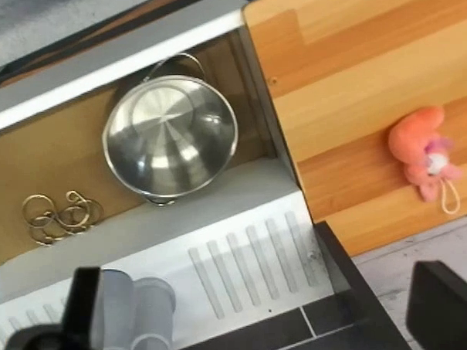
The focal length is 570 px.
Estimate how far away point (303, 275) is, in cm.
52.5
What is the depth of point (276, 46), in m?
0.434
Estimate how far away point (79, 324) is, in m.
0.124
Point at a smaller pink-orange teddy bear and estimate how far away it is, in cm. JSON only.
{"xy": [417, 139], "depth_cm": 44.6}
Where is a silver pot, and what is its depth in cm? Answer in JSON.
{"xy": [170, 139], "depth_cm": 53.1}
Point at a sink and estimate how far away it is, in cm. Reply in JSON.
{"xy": [103, 255], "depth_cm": 53.1}
